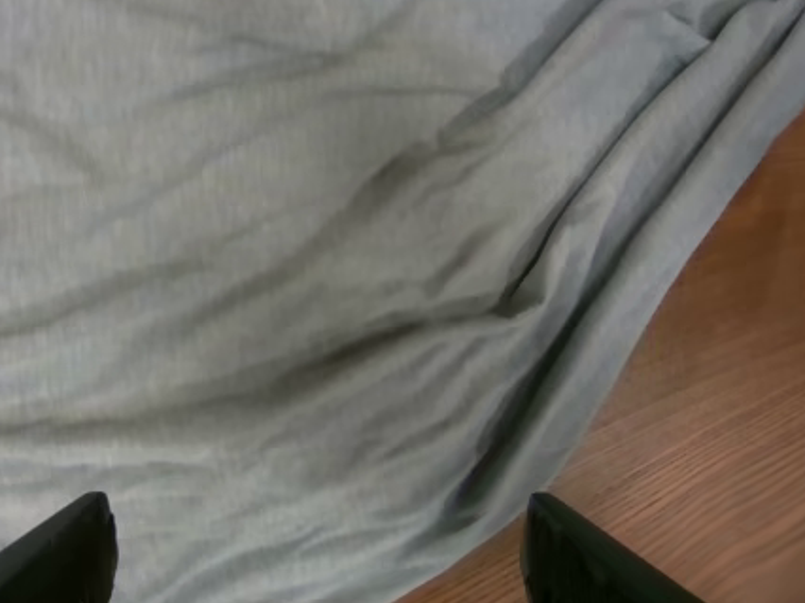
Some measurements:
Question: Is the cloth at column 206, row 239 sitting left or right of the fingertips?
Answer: left

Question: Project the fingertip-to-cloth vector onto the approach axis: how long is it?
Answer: about 12.7 cm

